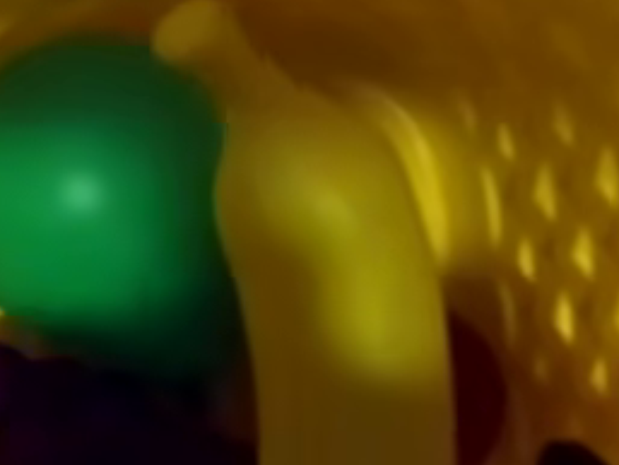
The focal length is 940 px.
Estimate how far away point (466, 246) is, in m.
0.23
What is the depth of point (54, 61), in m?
0.17
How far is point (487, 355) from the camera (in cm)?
22.4
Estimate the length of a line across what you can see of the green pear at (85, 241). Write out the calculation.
True size ≈ 6.2 cm
Edges: (71, 40), (94, 355)
Size in pixels = sqrt((94 - 71)^2 + (355 - 40)^2) = 316 px
